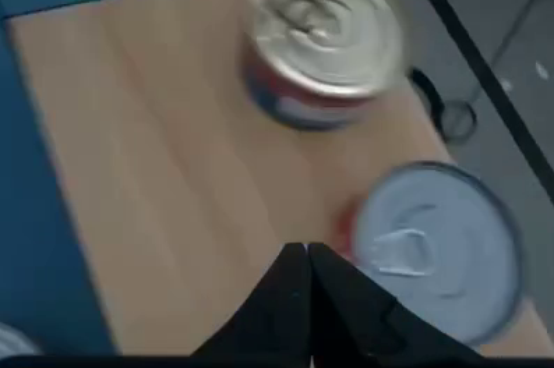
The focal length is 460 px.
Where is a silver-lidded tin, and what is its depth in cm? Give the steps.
Position in the image: (327, 49)
Edges: (244, 39), (406, 39)
Apparent size = 406 − 244 = 162 px
True size ≈ 8.2 cm
Distance = focal length × true size ÷ apparent size = 460 × 8.2 ÷ 162 = 23.3 cm
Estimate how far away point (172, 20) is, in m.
0.254
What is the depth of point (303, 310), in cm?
7.1
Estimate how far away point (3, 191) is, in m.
0.246
